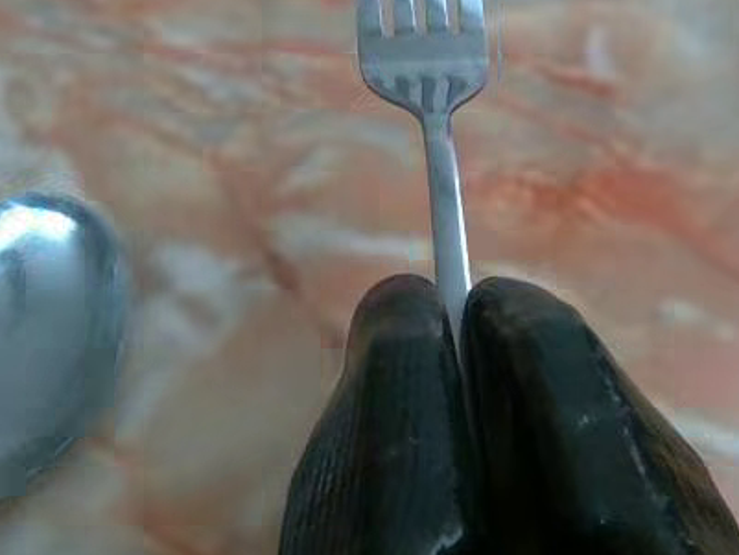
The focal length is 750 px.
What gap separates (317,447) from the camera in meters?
0.069

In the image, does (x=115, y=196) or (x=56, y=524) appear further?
(x=115, y=196)

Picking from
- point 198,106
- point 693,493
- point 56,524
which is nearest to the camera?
point 693,493

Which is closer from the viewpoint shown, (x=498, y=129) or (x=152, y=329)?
(x=152, y=329)

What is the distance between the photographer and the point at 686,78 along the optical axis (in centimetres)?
18.5

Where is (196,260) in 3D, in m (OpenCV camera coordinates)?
(-0.033, -0.003, 0.141)

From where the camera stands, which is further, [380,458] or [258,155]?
[258,155]

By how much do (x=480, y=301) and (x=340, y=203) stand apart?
0.208 feet

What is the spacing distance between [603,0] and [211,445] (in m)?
0.167

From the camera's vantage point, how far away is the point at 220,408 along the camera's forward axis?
122mm

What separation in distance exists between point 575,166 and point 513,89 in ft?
0.093

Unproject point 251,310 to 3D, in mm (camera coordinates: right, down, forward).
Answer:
(-21, 6, 134)

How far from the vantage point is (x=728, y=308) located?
137 mm

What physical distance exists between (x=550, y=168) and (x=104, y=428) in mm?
101

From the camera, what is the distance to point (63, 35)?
0.192 meters

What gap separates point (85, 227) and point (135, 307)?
1.7 centimetres

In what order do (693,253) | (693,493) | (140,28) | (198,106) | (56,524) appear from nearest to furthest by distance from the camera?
(693,493)
(56,524)
(693,253)
(198,106)
(140,28)

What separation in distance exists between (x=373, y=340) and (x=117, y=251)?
0.073m

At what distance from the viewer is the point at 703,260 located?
14.5 cm

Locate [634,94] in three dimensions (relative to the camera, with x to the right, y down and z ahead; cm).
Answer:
(6.5, -4.5, 17.9)

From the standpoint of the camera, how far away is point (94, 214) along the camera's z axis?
0.138m

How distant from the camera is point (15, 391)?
0.120 metres

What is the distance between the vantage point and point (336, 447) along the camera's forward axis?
0.066 meters
